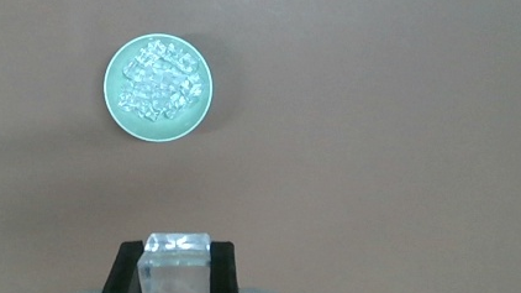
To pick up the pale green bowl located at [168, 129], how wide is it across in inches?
About 5.3 in, judging by the image.

